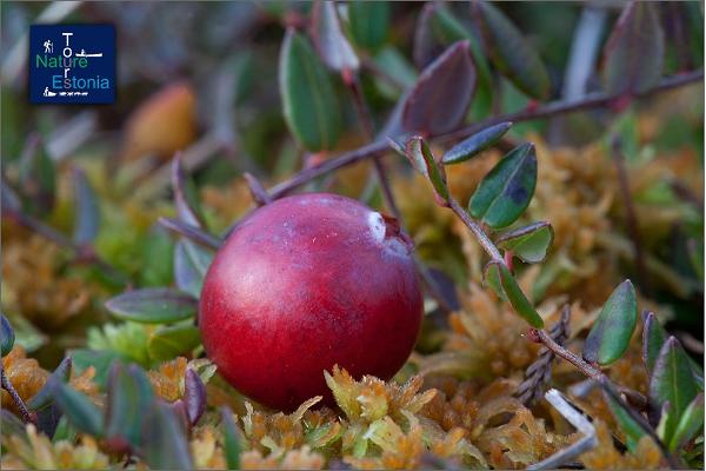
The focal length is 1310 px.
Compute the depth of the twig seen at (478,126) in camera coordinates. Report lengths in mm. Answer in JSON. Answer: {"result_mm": 89}
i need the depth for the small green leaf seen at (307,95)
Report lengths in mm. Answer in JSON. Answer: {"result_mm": 88}
